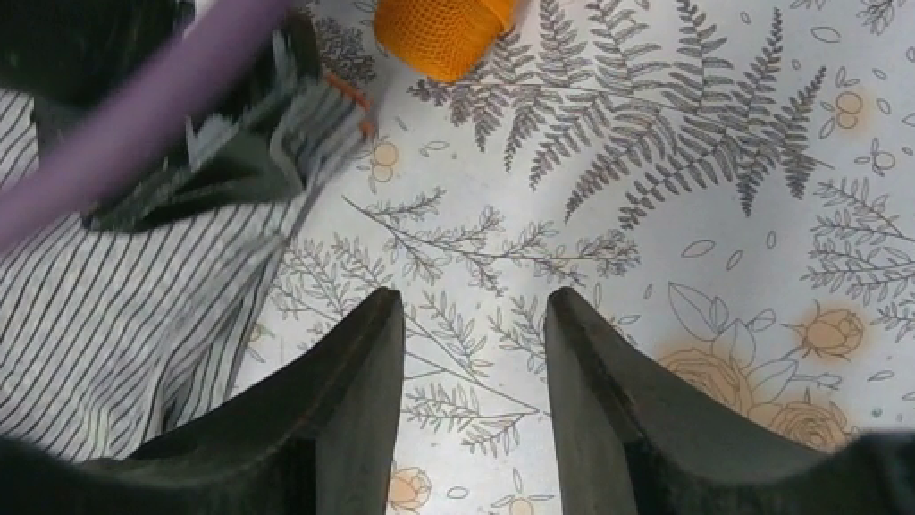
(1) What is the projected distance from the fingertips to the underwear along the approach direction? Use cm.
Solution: around 9 cm
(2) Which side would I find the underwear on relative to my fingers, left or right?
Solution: left
